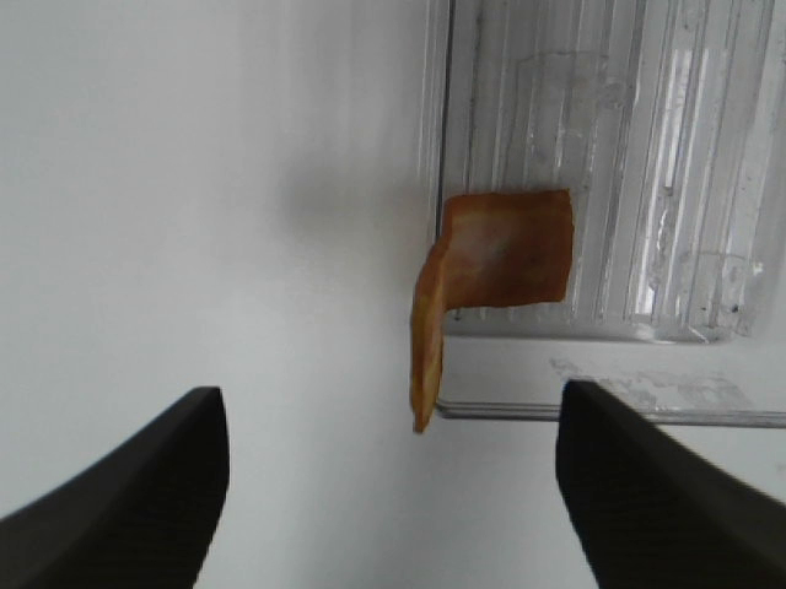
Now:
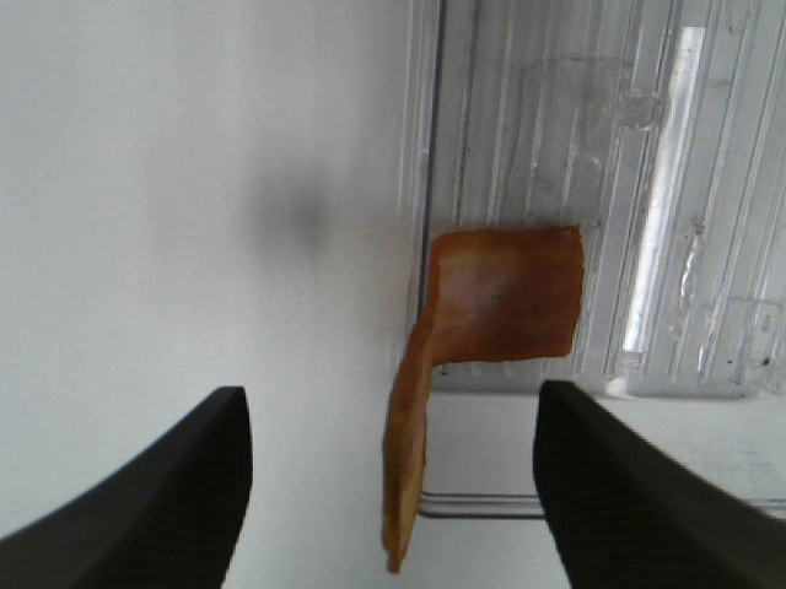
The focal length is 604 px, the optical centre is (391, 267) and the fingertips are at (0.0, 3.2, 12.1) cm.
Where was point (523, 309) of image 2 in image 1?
[524, 261]
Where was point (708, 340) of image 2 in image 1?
[682, 289]
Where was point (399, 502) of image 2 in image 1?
[423, 373]
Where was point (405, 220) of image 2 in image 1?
[424, 187]
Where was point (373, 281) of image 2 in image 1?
[397, 239]
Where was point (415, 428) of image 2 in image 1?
[435, 323]
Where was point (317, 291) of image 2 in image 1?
[350, 247]
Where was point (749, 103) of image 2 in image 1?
[706, 87]
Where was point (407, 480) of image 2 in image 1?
[428, 362]
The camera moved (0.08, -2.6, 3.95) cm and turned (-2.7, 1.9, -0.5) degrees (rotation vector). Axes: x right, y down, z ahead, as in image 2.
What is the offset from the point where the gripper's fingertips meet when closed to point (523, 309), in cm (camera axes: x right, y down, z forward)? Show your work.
Same point in image 1: (524, 261)
Lens distortion: small
Corrected for the turn = (524, 261) rotated by (2.7, -1.9, 0.5) degrees = (503, 234)
Parallax in y = 234 - 309 = -75 px
Pixels from centre = 234 - 267 = -33 px
Depth = (focal length * move down - pixels from centre * move ahead) / parallax = (604 * (-2.6) - (-33) * 3.95) / (-75) = (-1570.4 - (-130.35)) / (-75) = -1440.05 / (-75) = 19.2 cm
Right of the camera = (x - centre x) * depth / focal length = (523 - 391) * 19.2 / 604 = 4.2 cm
Down from the camera = (y - centre y) * depth / focal length = (309 - 267) * 19.2 / 604 = 1.3 cm
Offset = (right, down, depth) - fingertips = (4.2, 1.3, 19.2) - (0.0, 3.2, 12.1) = (4.2, -1.9, 7.1) cm
Would the fingertips close on that exact spot? no
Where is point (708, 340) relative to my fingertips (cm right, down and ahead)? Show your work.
Same point in image 1: (682, 289)
Lens distortion: small
Corrected for the turn = (682, 289) rotated by (2.7, -1.9, 0.5) degrees = (657, 263)
Parallax in y = 263 - 340 = -77 px
Pixels from centre = 263 - 267 = -4 px
Depth = (focal length * move down - pixels from centre * move ahead) / parallax = (604 * (-2.6) - (-4) * 3.95) / (-77) = (-1570.4 - (-15.8)) / (-77) = -1554.6 / (-77) = 20.2 cm
Right of the camera ≈ 10.5 cm
Down from the camera ≈ 2.4 cm
Offset = (right, down, depth) - fingertips = (10.5, 2.4, 20.2) - (0.0, 3.2, 12.1) = (10.5, -0.8, 8.1) cm
Would the fingertips close on that exact spot? no
